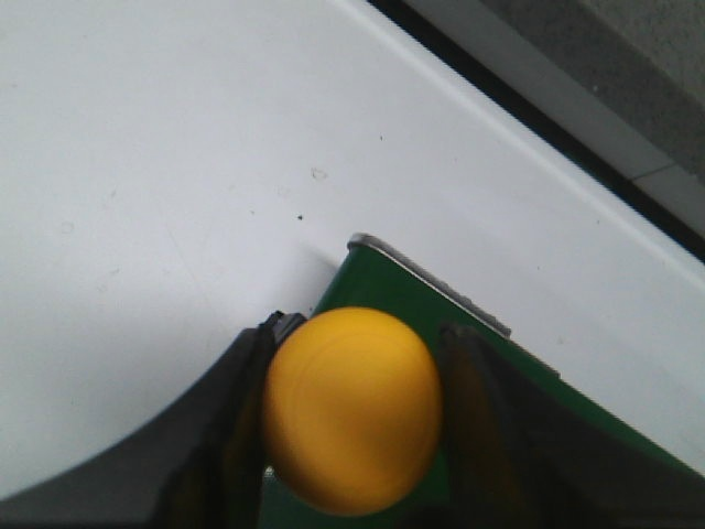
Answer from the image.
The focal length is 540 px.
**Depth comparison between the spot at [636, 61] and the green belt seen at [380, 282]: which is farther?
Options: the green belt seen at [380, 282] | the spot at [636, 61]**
the spot at [636, 61]

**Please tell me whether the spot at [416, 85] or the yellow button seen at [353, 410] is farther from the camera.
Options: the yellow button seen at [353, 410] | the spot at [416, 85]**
the spot at [416, 85]

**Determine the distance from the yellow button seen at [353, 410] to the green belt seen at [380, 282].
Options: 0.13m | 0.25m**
0.13m

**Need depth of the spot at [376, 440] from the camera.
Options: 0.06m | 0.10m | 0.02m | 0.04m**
0.10m

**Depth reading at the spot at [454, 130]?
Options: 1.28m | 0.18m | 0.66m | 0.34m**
0.34m

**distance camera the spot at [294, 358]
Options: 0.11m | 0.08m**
0.11m

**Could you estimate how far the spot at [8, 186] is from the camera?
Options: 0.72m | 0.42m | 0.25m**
0.25m

